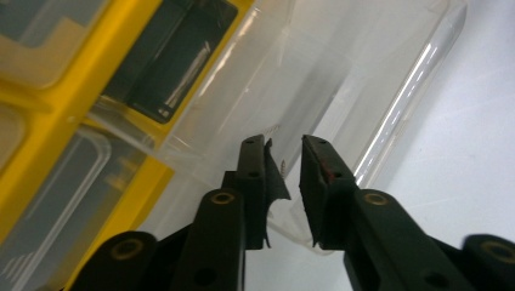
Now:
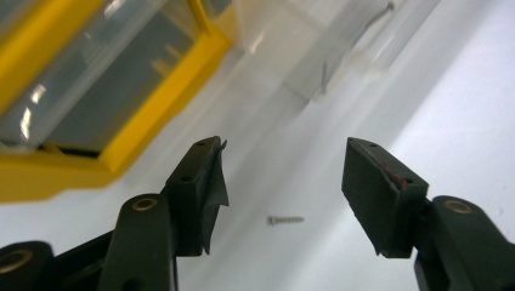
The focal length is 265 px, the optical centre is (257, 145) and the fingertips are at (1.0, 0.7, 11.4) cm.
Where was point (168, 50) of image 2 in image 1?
[123, 163]
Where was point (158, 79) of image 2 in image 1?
[118, 195]
